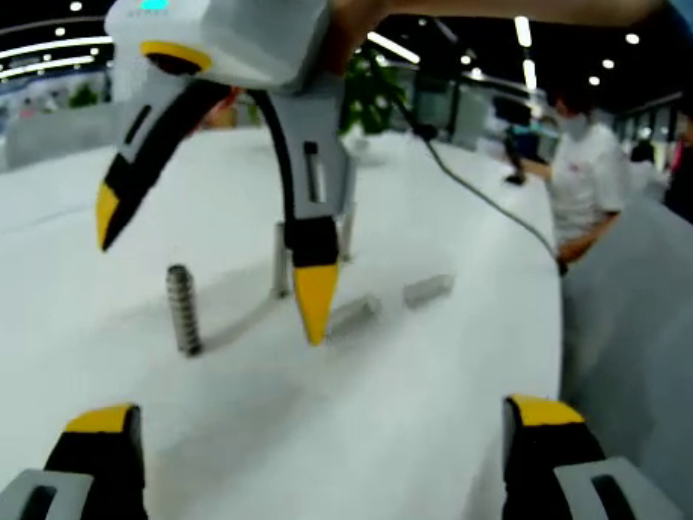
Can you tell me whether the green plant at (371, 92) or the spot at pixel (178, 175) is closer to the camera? the spot at pixel (178, 175)
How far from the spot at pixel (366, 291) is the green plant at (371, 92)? around 21.4 inches
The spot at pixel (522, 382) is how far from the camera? around 7.4 inches
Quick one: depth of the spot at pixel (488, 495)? around 4.5 inches
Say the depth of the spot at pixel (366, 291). around 10.4 inches
